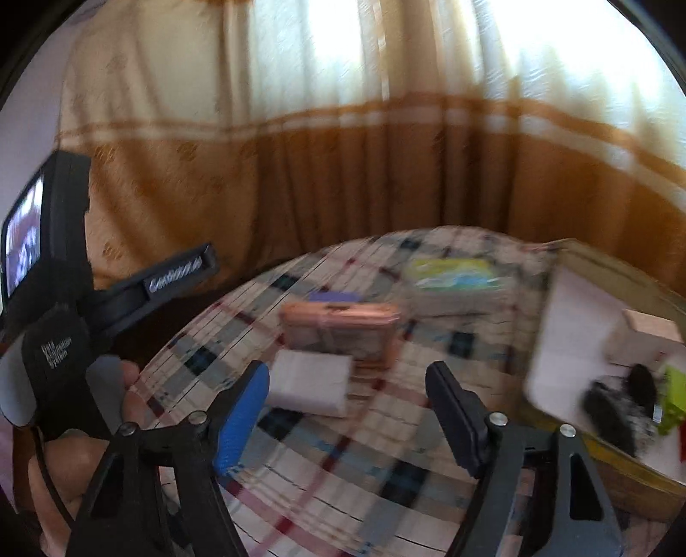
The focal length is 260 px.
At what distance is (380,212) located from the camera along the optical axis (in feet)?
2.19

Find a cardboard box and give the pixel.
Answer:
(600, 462)

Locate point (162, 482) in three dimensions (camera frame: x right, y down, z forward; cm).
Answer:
(-10.8, 11.0, 9.6)

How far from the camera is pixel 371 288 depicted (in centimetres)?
22.8

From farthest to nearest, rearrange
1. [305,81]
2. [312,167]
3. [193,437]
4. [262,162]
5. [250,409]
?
1. [262,162]
2. [312,167]
3. [305,81]
4. [250,409]
5. [193,437]

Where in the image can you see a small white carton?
(647,338)

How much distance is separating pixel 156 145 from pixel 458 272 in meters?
0.95

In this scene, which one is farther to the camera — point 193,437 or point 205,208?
point 205,208

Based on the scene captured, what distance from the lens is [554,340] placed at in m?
0.15

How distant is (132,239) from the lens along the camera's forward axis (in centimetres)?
65.9

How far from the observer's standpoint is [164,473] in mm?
100

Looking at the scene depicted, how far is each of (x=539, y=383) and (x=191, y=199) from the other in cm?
104.8

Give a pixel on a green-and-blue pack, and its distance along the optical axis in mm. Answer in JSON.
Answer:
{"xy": [458, 281], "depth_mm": 194}

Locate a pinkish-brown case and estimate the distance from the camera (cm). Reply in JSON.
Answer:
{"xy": [343, 332], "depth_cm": 15.5}

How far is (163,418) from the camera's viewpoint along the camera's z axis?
5.34 inches

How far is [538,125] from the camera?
26.7 cm

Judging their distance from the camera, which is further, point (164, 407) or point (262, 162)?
point (262, 162)

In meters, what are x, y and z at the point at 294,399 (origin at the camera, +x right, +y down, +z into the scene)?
(-0.029, 0.057, 0.137)

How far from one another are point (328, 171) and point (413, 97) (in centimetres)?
41.4

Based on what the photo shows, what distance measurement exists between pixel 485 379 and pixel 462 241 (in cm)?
16.8

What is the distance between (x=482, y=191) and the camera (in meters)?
0.44
